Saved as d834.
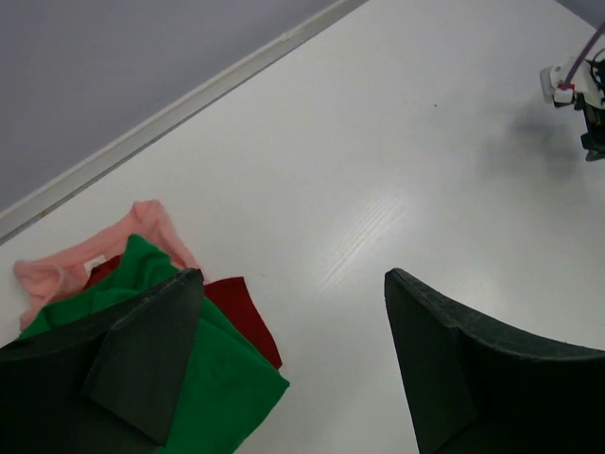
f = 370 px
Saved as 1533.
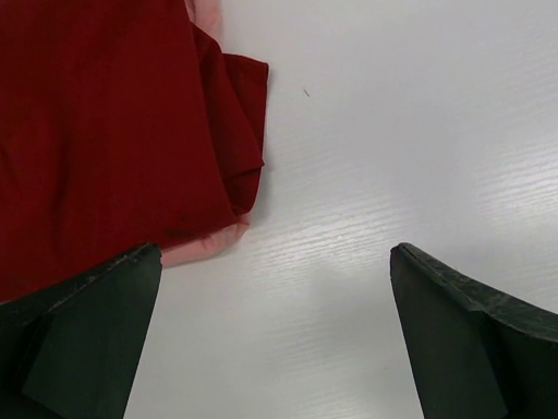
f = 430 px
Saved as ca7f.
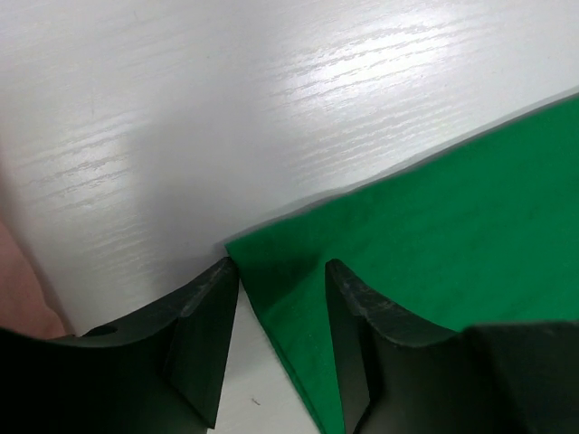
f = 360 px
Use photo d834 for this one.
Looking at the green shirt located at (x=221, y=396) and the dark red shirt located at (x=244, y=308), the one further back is the dark red shirt.
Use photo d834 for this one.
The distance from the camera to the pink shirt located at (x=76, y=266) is 43.5 centimetres.
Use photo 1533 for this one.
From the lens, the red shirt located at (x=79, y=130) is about 28.9 centimetres away.
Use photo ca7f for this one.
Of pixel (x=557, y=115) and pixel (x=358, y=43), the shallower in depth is pixel (x=358, y=43).
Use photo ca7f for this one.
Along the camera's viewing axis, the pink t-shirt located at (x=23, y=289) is 12.2 centimetres out.
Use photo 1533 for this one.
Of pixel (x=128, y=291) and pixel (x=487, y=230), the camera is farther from pixel (x=487, y=230).
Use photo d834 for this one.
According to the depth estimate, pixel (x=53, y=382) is 6.5 centimetres from the camera.
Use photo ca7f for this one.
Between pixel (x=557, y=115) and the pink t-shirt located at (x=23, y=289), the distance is 24.5 centimetres.
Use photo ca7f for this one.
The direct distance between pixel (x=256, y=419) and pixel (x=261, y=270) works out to 8.5 centimetres.
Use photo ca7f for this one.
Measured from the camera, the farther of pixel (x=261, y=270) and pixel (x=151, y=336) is pixel (x=261, y=270).
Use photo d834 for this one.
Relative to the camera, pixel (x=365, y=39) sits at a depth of 63.5 centimetres.
